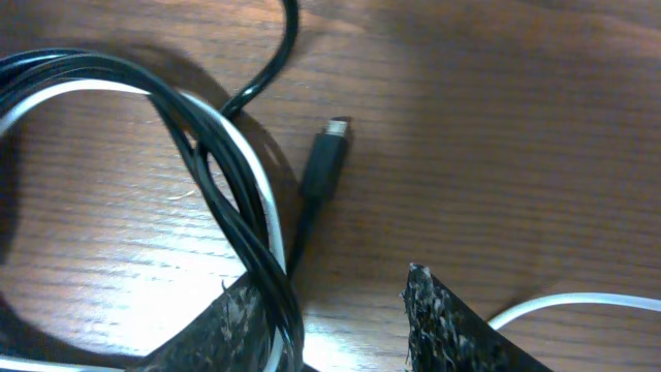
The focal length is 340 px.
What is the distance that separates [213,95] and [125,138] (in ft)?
0.113

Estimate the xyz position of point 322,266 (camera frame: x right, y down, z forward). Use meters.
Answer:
(-0.002, 0.028, 0.117)

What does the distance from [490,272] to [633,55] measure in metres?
0.094

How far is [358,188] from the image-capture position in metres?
0.117

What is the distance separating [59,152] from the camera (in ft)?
0.383

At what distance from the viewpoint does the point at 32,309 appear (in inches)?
4.55

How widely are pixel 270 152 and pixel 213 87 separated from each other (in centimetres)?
3.1

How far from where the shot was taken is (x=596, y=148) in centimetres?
11.9

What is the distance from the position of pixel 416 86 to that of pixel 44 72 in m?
0.127

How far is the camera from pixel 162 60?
0.118 meters

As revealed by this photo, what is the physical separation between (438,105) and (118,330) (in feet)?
0.450

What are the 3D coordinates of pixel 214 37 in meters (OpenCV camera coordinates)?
(-0.040, -0.052, 0.118)

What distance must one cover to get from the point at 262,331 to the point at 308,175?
5.2 centimetres

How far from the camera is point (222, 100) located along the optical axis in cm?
11.8

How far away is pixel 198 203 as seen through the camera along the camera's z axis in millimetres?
117

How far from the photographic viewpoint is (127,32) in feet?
0.387

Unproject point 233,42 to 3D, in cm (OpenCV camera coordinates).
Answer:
(-3.3, -5.0, 11.8)

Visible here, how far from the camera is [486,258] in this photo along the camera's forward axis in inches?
4.62
